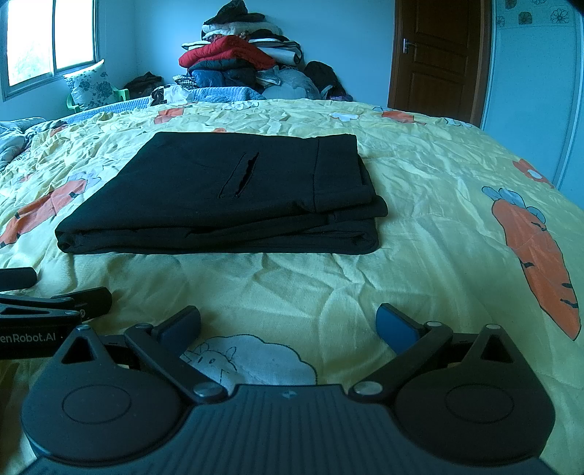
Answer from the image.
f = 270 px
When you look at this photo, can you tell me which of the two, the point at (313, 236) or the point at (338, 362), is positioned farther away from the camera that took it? point at (313, 236)
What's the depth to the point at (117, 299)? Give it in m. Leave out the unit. 0.149
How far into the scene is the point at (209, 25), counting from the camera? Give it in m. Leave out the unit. 1.625
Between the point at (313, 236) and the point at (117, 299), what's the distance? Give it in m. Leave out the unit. 0.140
